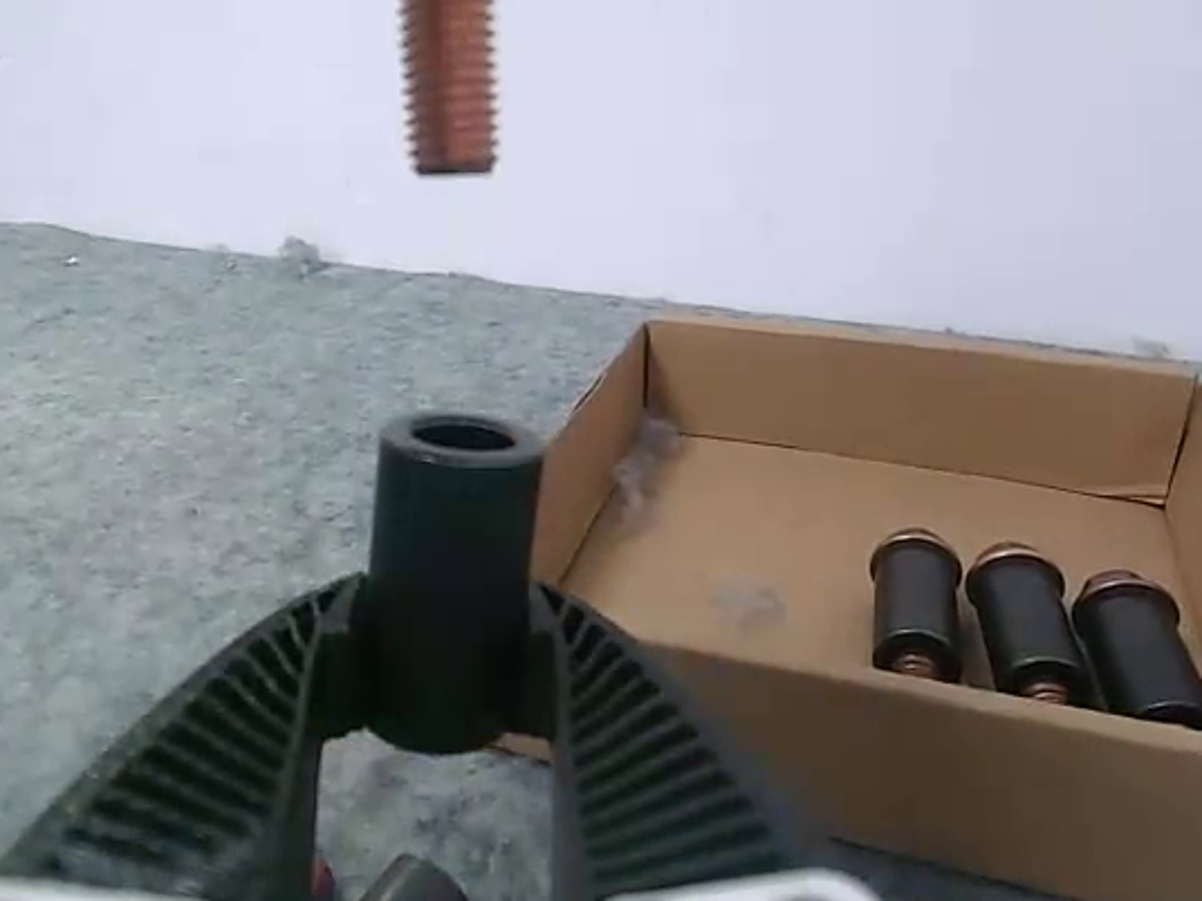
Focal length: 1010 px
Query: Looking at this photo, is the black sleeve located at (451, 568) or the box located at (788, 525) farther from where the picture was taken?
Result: the box
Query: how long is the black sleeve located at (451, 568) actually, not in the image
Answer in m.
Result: roughly 0.039m
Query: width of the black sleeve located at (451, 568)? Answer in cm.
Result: roughly 1.8cm
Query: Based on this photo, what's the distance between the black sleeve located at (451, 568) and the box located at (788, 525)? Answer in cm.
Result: roughly 21.3cm
